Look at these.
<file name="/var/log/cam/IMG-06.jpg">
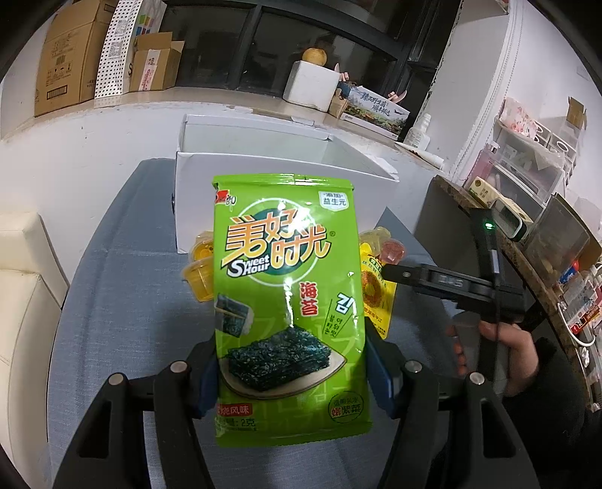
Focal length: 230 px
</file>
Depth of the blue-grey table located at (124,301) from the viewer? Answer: roughly 17.6 centimeters
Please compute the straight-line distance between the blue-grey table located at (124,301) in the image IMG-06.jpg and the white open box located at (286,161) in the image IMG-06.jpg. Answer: roughly 21.0 centimeters
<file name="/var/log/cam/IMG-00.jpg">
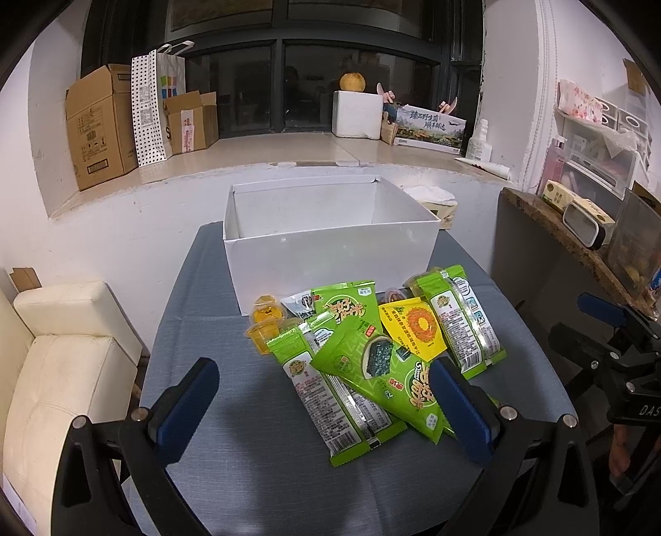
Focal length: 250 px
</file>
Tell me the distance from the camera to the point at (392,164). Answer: roughly 53.1 centimeters
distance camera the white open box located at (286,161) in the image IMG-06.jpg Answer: roughly 21.1 centimeters
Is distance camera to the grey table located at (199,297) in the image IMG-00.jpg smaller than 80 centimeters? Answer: yes
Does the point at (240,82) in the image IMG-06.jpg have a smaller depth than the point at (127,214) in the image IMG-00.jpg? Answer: no
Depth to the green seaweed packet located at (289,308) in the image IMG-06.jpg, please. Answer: roughly 9.5 centimeters
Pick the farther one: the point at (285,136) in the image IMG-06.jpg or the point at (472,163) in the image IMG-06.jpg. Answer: the point at (472,163) in the image IMG-06.jpg
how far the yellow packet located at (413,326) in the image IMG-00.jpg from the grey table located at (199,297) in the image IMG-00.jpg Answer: roughly 31.1 centimeters
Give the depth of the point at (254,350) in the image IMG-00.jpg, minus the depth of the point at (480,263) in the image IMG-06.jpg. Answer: 11.5 centimeters
